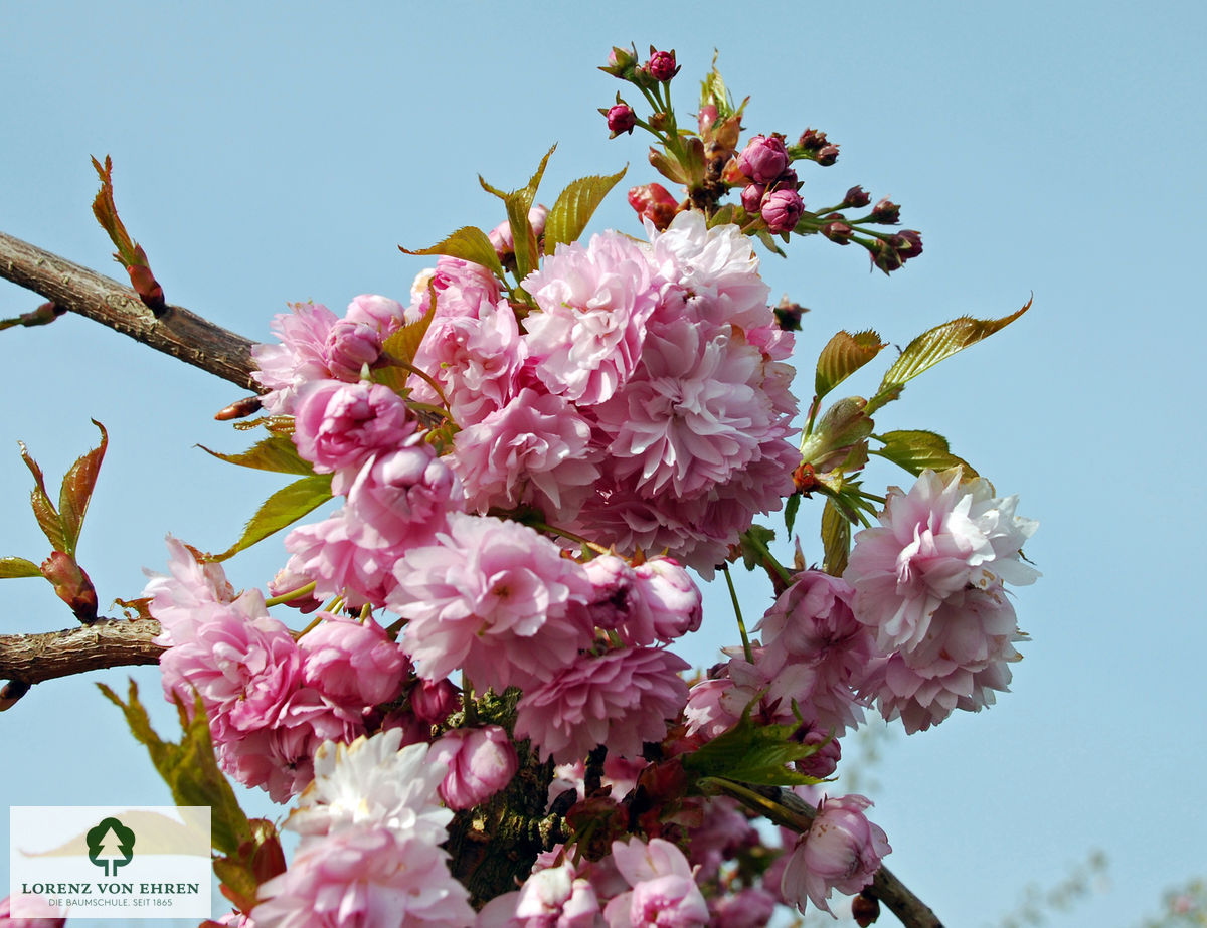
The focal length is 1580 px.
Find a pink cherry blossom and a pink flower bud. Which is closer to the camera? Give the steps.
Pink cherry blossom: pixel (490, 604), depth ≈ 36.0 cm
Pink flower bud: pixel (834, 854), depth ≈ 42.6 cm
Depths: 36.0 < 42.6
Closer to the camera: pink cherry blossom
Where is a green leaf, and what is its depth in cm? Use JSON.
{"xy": [189, 767], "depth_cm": 36.0}
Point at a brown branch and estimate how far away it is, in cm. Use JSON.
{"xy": [801, 823], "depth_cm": 43.9}
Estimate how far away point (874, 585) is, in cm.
44.2
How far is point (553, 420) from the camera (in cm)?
41.1
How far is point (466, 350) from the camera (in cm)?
41.8
